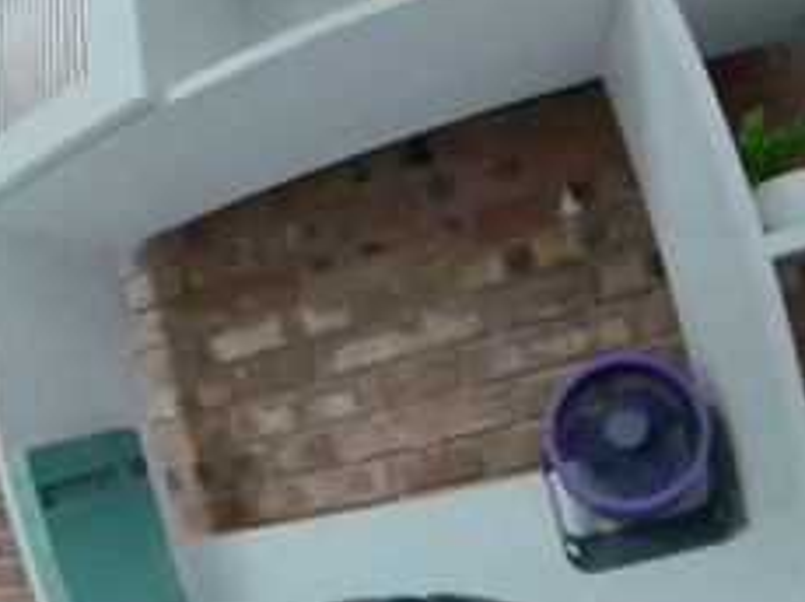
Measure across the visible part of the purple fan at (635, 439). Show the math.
Real size ≈ 14.7 cm
Opposite edges: (547, 439), (708, 439)
Size in pixels = 708 - 547 = 161 px
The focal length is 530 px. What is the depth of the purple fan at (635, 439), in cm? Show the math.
Depth = focal length × real size / size in pixels = 530 × 14.7 / 161 = 48.4 cm
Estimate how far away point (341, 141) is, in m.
0.581
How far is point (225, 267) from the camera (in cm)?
73.3
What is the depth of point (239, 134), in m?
0.496
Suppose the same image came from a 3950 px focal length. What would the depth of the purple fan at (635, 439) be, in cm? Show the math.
Depth = focal length × real size / size in pixels = 3950 × 14.7 / 161 = 360.7 cm
